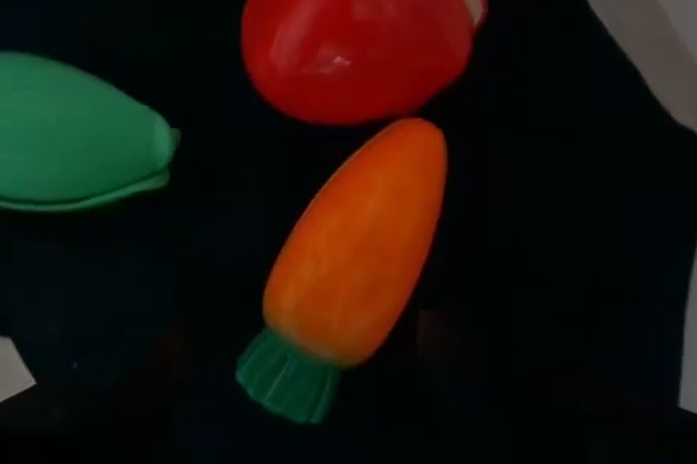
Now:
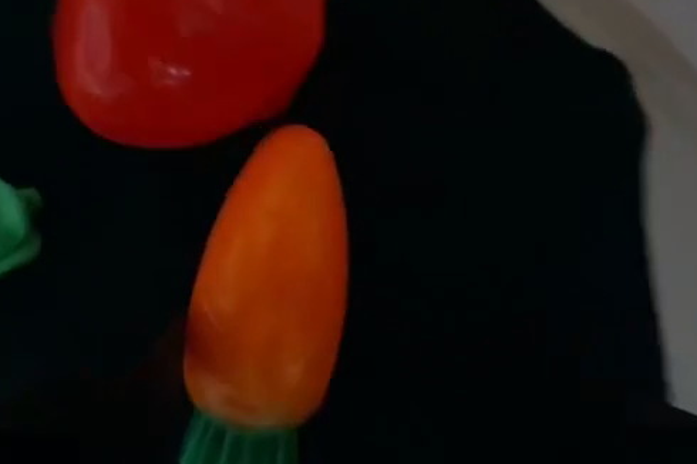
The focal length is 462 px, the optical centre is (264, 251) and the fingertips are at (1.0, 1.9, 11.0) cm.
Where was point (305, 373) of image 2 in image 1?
[372, 321]
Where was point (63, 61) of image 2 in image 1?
[255, 30]
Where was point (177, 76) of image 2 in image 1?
[339, 63]
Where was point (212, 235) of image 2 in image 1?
[319, 193]
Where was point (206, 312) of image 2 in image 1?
[300, 254]
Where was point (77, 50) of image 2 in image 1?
[279, 29]
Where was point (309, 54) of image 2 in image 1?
[453, 71]
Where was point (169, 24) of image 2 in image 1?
[350, 21]
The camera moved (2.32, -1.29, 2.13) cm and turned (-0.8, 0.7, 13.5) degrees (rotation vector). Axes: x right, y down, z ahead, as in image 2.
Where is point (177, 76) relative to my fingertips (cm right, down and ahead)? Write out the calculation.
Same point in image 1: (339, 63)
Lens distortion: small
Without the rotation = (339, 63) rotated by (0.8, -0.7, -13.5) degrees = (287, 44)
Parallax in x = 287 - 177 = 110 px
Pixels from centre = 287 - 264 = 23 px
Depth = (focal length · move right - pixels from centre · move ahead) / parallax = (462 · 2.32 - 23 · 2.13) / 110 = (1071.84 - 48.99) / 110 = 1022.85 / 110 = 9.3 cm
Right of the camera = (x - centre x) · depth / focal length = (177 - 264) · 9.3 / 462 = -1.8 cm
Down from the camera = (y - centre y) · depth / focal length = (76 - 251) · 9.3 / 462 = -3.5 cm
Offset = (right, down, depth) - fingertips = (-1.8, -3.5, 9.3) - (1.0, 1.9, 11.0) = (-2.8, -5.4, -1.7) cm
Between the fingers? no
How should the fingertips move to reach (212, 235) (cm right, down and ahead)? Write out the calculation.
Same point in image 1: (319, 193)
Lens distortion: small
Without the rotation = (319, 193) rotated by (0.8, -0.7, -13.5) degrees = (298, 176)
Parallax in x = 298 - 212 = 86 px
Pixels from centre = 298 - 264 = 34 px
Depth = (focal length · move right - pixels from centre · move ahead) / parallax = (462 · 2.32 - 34 · 2.13) / 86 = (1071.84 - 72.42) / 86 = 999.42 / 86 = 11.6 cm
Right of the camera = (x - centre x) · depth / focal length = (212 - 264) · 11.6 / 462 = -1.3 cm
Down from the camera = (y - centre y) · depth / focal length = (235 - 251) · 11.6 / 462 = -0.4 cm
Offset = (right, down, depth) - fingertips = (-1.3, -0.4, 11.6) - (1.0, 1.9, 11.0) = (-2.3, -2.3, 0.6) cm
Between the fingers? no
